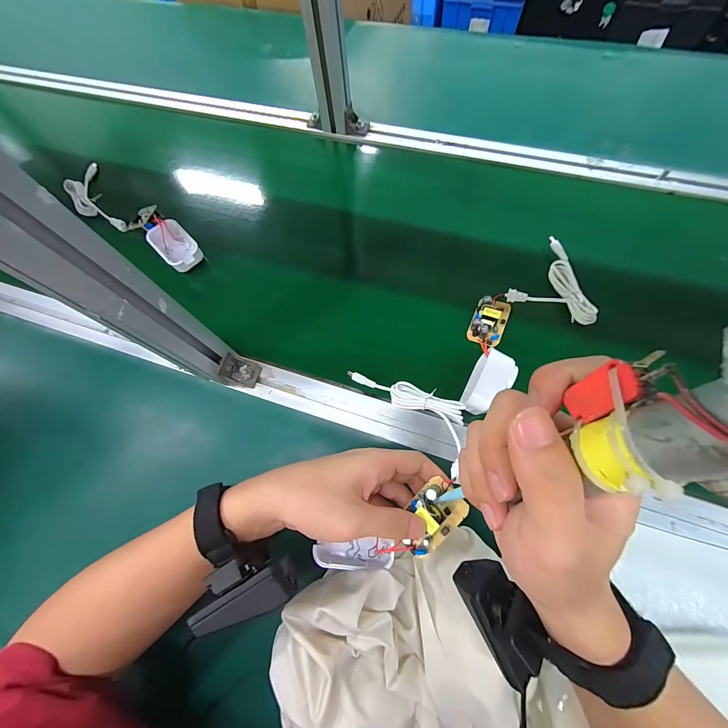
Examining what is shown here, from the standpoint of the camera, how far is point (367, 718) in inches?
8.61

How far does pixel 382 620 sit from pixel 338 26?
0.665 m

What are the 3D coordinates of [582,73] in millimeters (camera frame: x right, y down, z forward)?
(386, -514, 548)

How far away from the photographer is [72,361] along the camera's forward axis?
1.331ft

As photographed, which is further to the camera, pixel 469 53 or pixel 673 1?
pixel 673 1

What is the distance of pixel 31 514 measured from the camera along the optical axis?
38.6 cm

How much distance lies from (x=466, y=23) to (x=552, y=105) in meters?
1.937

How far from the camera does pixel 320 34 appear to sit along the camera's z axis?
40.4 centimetres

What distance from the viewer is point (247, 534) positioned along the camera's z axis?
0.230 metres

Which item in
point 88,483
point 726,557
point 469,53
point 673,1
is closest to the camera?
point 726,557

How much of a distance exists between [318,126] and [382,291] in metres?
0.301

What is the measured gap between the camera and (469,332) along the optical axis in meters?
0.376

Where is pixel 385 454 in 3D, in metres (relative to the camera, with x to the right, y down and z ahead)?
(0.017, 0.072, 0.244)

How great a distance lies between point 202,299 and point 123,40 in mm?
1045

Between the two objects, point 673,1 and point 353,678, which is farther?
point 673,1

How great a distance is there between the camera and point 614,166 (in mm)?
456

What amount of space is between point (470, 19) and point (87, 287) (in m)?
2.595

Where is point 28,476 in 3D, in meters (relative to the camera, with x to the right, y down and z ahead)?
(-0.417, 0.139, 0.385)

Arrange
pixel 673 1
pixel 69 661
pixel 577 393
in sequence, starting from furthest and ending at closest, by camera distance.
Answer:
pixel 673 1 > pixel 69 661 > pixel 577 393

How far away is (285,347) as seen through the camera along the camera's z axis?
43.9 cm

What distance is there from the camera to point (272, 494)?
0.224 meters

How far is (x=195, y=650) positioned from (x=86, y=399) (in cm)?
34.4
